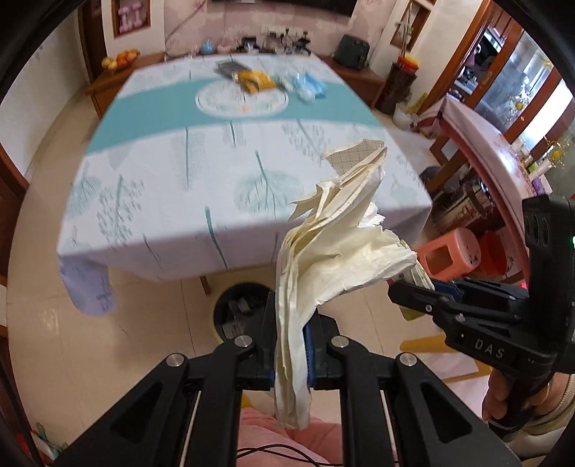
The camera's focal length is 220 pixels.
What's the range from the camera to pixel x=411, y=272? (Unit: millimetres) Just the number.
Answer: 159
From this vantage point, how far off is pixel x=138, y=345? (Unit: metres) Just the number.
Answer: 0.700
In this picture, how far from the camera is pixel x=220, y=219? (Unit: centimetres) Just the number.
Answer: 27.0
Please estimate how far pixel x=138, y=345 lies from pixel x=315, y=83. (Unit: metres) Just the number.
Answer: 1.100
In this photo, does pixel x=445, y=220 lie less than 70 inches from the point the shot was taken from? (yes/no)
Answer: yes
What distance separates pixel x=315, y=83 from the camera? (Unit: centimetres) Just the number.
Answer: 43.9
